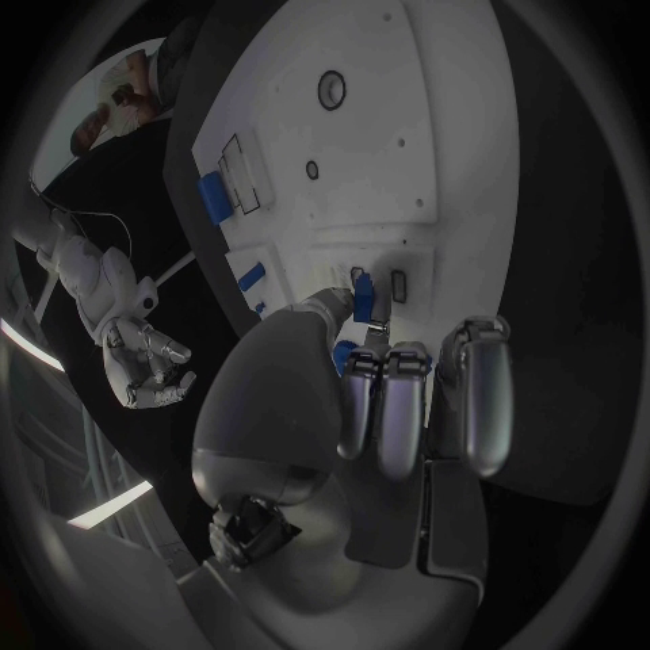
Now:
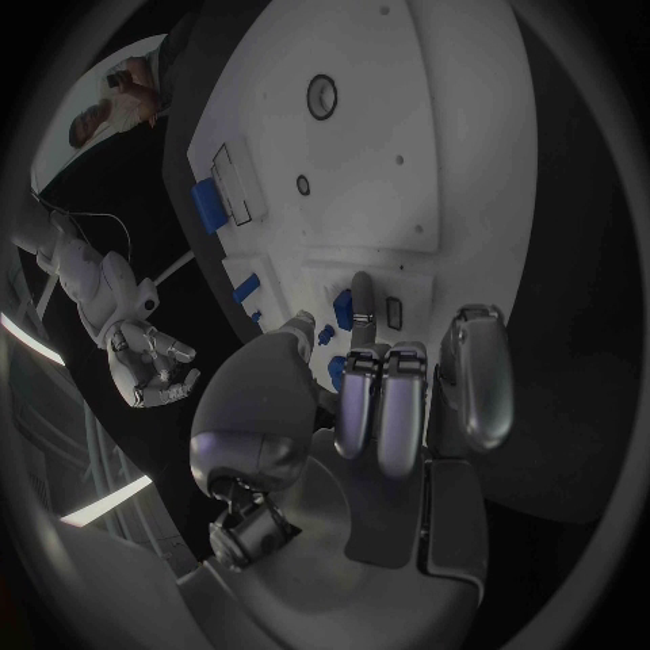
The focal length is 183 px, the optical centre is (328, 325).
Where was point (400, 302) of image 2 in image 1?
[404, 275]
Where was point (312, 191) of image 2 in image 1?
[320, 175]
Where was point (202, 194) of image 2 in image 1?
[208, 186]
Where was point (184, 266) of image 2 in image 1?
[183, 268]
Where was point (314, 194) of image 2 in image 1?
[322, 178]
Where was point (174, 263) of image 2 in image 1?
[172, 265]
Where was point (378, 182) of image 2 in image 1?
[382, 163]
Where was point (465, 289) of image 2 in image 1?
[463, 258]
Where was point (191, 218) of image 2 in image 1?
[193, 216]
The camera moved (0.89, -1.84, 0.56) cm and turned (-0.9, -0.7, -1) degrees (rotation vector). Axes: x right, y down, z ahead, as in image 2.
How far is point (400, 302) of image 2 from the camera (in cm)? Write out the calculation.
In image 1: (404, 275)
Lens distortion: too large to triangulate
Depth by eye ≈ 12.1 cm
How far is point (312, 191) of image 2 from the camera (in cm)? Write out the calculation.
In image 1: (320, 175)
Lens distortion: too large to triangulate
Depth by eye ≈ 11.6 cm
